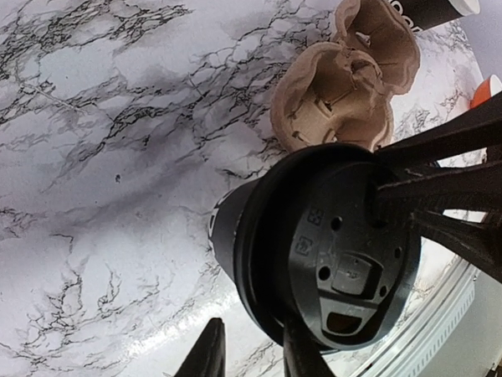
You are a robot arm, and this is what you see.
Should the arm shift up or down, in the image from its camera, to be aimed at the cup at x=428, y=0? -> up
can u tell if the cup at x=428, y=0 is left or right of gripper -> right
